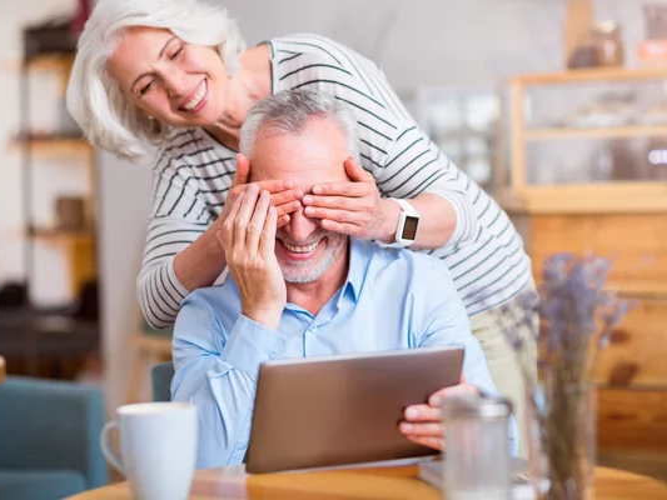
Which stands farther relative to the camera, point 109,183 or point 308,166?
point 109,183

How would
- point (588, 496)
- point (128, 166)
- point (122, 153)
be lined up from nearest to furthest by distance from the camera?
point (588, 496)
point (122, 153)
point (128, 166)

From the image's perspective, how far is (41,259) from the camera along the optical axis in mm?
6405

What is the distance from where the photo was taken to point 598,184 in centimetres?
359

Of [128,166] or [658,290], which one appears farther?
[128,166]

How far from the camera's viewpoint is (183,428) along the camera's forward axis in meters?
1.08

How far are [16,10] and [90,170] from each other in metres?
1.25

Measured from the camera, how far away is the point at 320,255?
61.7 inches

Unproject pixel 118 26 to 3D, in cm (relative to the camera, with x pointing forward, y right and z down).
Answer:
(175, -37, -38)

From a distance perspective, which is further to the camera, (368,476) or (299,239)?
(299,239)

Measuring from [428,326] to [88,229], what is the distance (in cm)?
481

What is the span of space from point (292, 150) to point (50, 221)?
5267 millimetres

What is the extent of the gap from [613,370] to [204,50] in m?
2.07

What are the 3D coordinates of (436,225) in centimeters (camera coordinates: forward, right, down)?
(167, 17, -4)

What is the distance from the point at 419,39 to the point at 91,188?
297 cm

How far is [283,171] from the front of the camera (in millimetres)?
1543

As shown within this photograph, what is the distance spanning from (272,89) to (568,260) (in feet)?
3.23

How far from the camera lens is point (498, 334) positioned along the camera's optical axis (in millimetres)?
1996

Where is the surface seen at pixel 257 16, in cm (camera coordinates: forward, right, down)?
(423, -32, -97)

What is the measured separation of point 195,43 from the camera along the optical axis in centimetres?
176

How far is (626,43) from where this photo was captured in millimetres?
3843

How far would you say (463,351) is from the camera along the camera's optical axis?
1191 millimetres

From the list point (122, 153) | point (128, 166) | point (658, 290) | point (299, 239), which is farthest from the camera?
point (128, 166)
